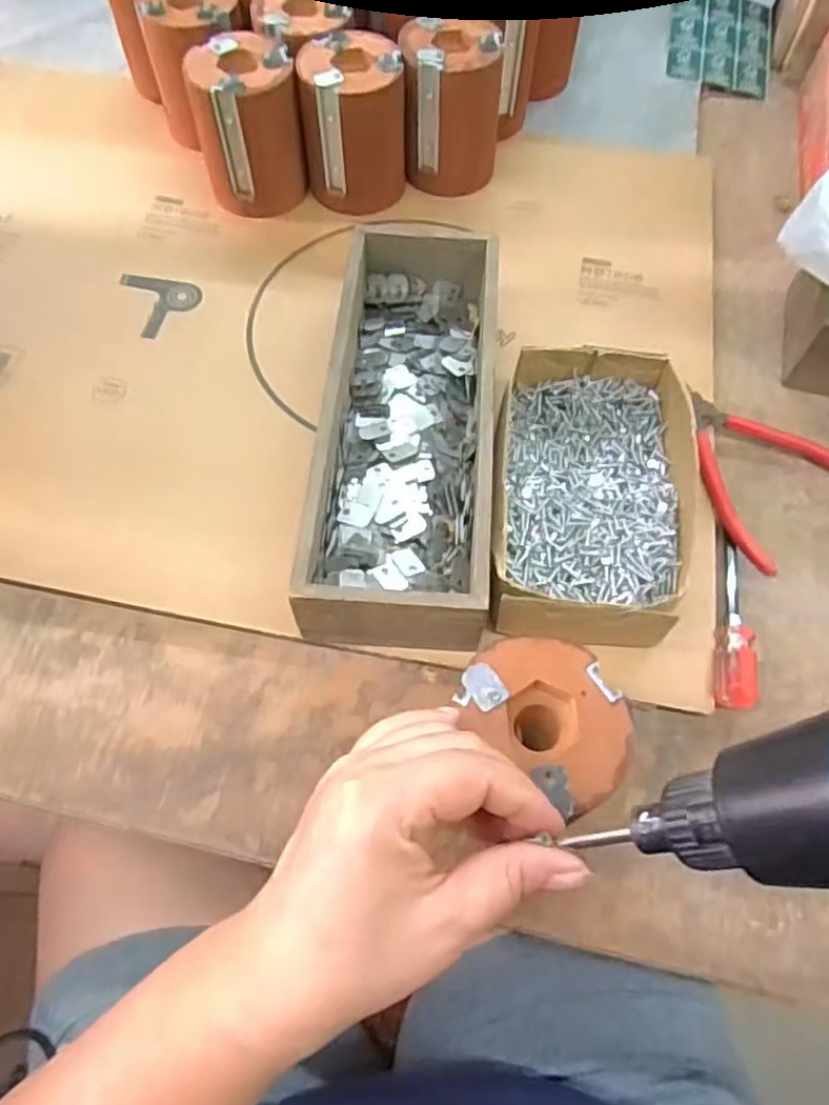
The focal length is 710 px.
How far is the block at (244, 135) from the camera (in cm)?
55.1
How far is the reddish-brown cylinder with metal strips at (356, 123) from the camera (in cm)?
56.0
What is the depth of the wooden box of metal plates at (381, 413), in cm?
44.8
